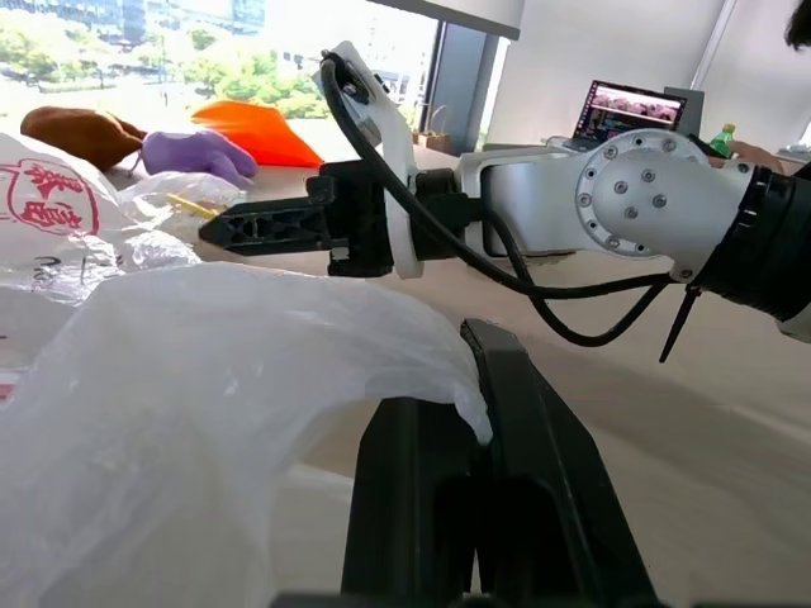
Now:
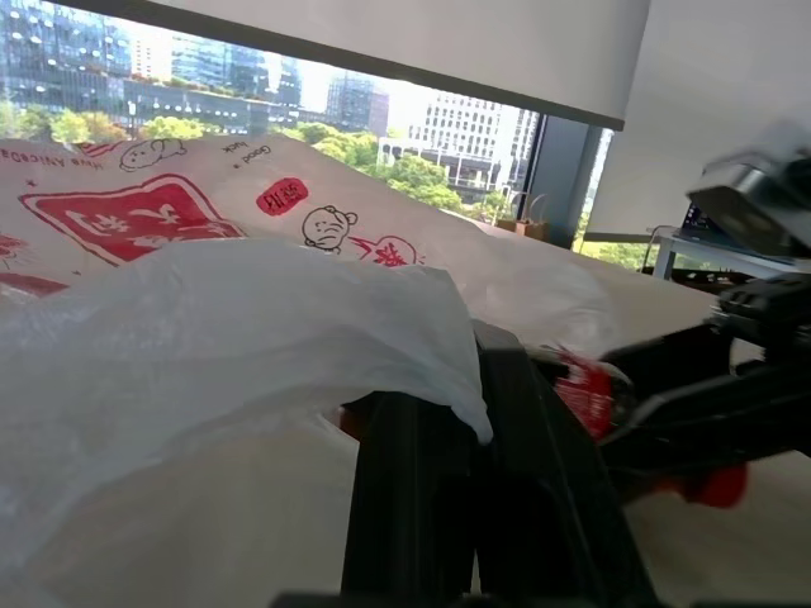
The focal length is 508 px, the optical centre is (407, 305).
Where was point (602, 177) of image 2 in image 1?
[499, 88]
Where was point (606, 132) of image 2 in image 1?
[503, 41]
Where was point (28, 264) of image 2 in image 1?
out of view
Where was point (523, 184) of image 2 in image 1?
[425, 95]
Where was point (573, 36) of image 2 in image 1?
out of view
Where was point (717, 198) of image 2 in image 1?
moved
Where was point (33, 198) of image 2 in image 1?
out of view
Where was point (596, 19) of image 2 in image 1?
out of view
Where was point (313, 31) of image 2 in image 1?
out of view
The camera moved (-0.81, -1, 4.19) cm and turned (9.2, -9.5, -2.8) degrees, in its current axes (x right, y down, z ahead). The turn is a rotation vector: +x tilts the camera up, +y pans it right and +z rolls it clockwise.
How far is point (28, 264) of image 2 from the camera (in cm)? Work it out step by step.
Same point in image 1: out of view, so can't triangulate
Depth ≈ 19.6 cm
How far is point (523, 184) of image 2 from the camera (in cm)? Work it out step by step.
Same point in image 1: (425, 95)
Lens distortion: small
Corrected for the turn = (425, 95) rotated by (-9.2, 9.5, 2.8) degrees = (516, 185)
Parallax in x = 516 − 523 = -7 px, too small to triangulate
Depth ≈ 109.0 cm
